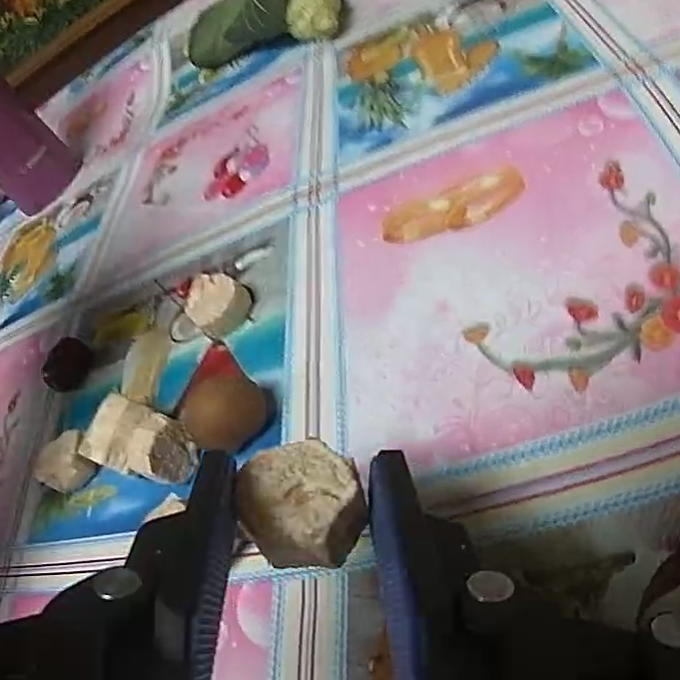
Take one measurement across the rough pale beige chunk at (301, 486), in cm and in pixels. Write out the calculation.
Real size: about 2.5 cm
Edges: (301, 441), (301, 566)
Apparent size = 566 - 441 = 125 px
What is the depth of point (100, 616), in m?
0.07
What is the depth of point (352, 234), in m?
0.23
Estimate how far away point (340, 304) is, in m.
0.21
